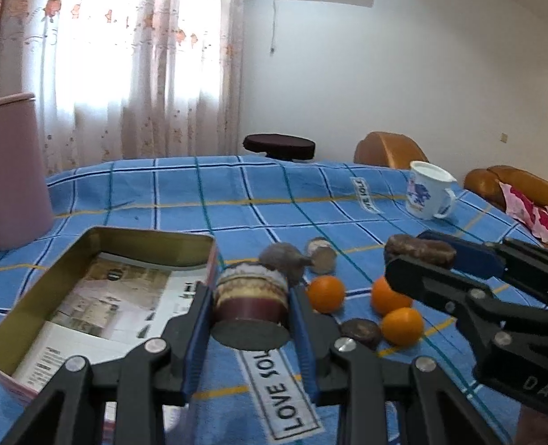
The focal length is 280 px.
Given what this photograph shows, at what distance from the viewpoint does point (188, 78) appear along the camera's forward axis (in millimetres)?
1628

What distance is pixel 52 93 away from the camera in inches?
27.08

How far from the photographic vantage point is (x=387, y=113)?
7.557 feet

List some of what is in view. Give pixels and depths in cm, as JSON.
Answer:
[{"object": "dark round fruit", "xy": [283, 258], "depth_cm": 25.0}, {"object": "open pink tin", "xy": [151, 239], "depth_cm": 26.3}, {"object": "white mug", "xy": [428, 190], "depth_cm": 46.8}]

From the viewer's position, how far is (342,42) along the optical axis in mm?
2109

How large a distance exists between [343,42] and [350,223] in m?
2.446

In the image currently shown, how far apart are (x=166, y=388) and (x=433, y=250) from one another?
129 mm

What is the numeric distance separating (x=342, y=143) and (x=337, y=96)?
1.519ft

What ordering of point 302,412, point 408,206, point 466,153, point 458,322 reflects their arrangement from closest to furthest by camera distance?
point 458,322 < point 302,412 < point 408,206 < point 466,153

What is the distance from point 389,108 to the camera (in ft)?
7.480

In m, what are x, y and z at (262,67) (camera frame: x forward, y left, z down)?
(2.352, 0.088, -1.503)

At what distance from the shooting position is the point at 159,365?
6.8 centimetres

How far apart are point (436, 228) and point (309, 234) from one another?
0.277 meters

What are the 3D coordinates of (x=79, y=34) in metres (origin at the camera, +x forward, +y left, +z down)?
(0.710, 0.788, -0.801)

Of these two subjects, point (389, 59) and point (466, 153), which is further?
point (466, 153)

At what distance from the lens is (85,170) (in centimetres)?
40.0

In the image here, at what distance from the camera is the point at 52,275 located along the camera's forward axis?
0.593 feet

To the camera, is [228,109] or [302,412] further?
[228,109]
